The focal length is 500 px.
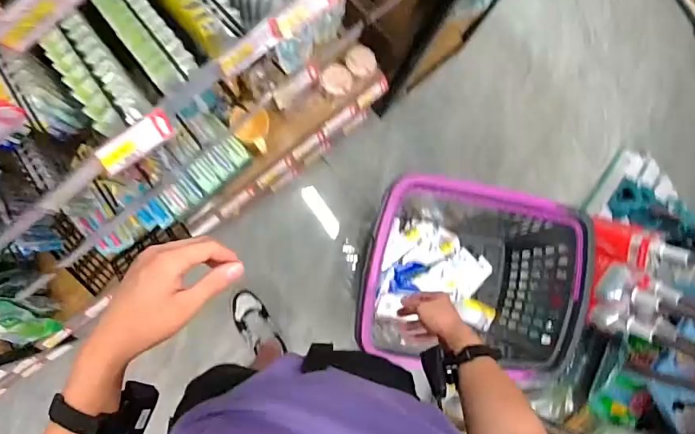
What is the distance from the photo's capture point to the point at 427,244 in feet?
5.075

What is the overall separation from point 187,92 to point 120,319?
32.1 cm

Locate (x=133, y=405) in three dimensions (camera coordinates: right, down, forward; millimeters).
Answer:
(-199, 195, 435)

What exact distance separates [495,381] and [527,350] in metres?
0.810

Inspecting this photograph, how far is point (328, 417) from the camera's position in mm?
426

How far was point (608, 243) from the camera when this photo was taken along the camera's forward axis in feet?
4.672

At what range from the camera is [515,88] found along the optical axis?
1.742 m

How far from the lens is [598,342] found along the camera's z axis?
1633mm

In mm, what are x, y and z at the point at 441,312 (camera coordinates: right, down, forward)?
(149, 145, 742)

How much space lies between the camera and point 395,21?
104.0cm

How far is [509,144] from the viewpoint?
1.712 metres

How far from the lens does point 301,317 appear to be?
1531mm

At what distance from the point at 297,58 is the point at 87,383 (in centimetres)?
60.1

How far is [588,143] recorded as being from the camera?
1789 millimetres

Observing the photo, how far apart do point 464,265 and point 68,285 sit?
1.175 meters

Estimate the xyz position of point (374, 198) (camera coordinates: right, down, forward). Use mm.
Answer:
(86, -58, 1580)

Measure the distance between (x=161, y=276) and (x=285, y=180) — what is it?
1.087 metres
